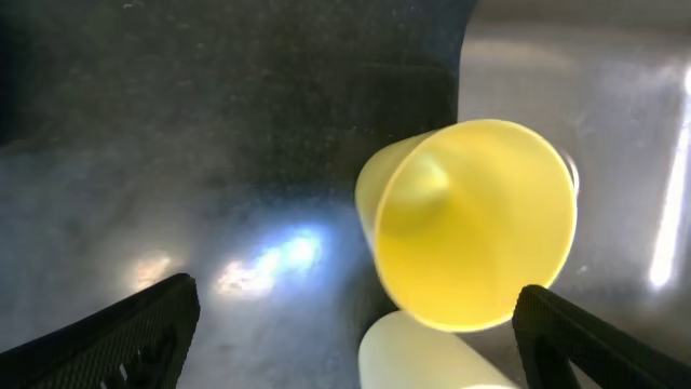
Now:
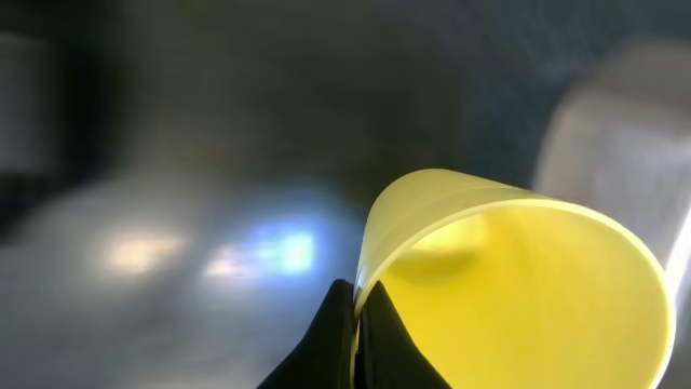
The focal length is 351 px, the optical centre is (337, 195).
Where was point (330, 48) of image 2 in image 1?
out of view
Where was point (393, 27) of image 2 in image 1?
out of view
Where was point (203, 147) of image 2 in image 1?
[53, 88]
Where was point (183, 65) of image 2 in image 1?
out of view
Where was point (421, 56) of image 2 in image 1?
out of view
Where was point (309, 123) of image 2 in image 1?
[163, 45]
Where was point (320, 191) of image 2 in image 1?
[194, 119]
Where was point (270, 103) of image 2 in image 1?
[114, 27]
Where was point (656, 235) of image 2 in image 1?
[604, 124]
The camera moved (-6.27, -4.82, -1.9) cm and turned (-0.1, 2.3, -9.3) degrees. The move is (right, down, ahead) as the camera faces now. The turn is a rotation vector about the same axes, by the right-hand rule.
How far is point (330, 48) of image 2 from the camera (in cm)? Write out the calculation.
Match in image 1: out of view, so can't triangulate
Depth by eye ≈ 17.9 cm
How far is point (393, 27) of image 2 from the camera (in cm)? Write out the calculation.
Match in image 1: out of view, so can't triangulate
Depth by eye ≈ 18.5 cm
